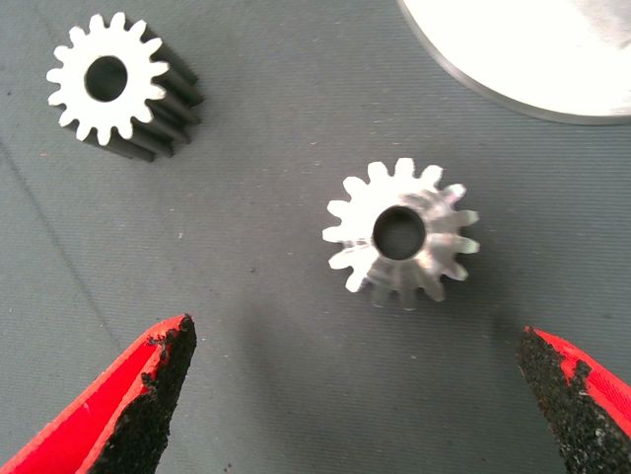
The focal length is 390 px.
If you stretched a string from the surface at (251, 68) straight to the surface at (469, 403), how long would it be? 0.135 m
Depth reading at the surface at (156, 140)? 0.128 m
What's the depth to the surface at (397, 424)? 0.126 m
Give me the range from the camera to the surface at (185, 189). 0.138 m
